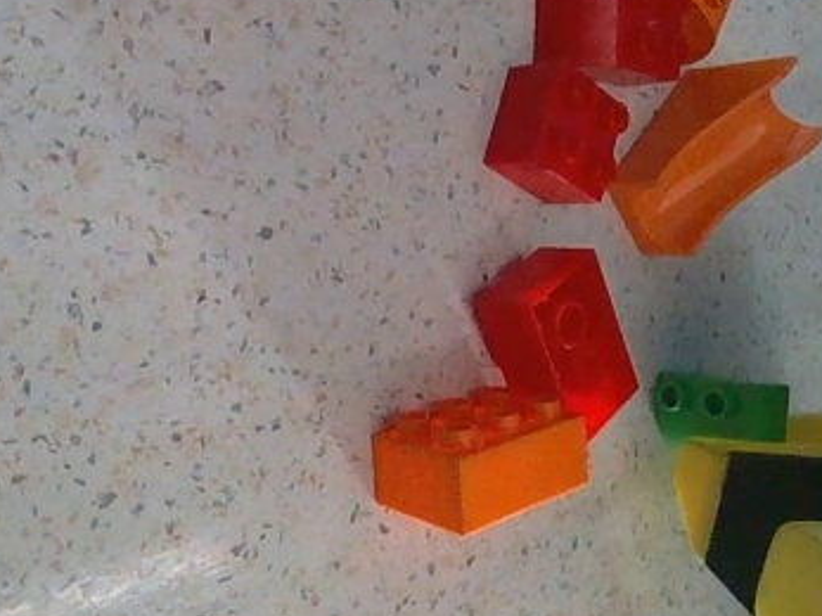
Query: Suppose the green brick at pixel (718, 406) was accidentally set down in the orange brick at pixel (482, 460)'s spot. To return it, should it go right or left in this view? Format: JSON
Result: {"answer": "right"}
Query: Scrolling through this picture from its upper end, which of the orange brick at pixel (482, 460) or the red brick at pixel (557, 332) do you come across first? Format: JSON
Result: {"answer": "the red brick"}
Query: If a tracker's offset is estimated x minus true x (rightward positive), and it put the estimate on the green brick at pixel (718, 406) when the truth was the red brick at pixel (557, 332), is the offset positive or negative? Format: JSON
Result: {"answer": "positive"}
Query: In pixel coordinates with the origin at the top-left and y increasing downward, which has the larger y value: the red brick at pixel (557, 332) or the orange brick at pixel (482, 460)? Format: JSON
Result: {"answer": "the orange brick"}
